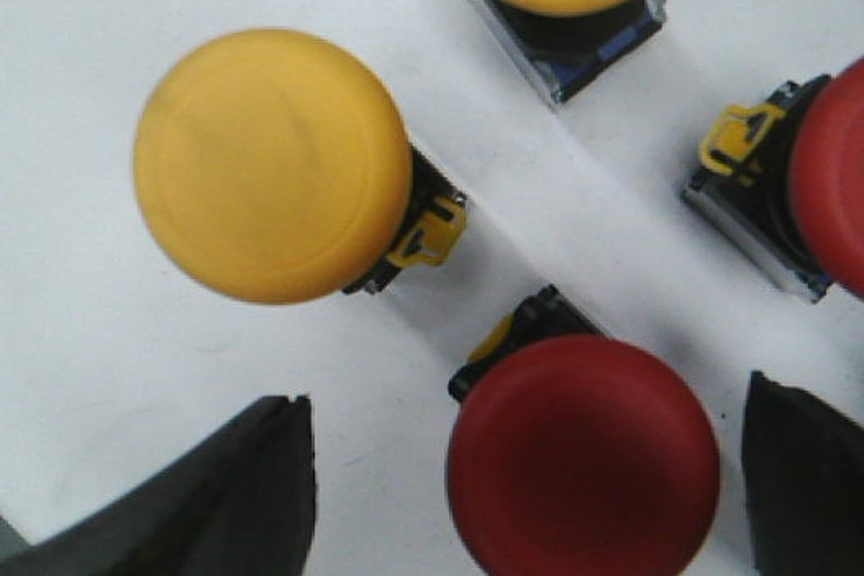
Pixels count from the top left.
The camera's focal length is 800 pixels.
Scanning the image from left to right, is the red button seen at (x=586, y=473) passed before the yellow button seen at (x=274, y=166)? no
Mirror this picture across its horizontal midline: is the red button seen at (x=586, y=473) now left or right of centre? right
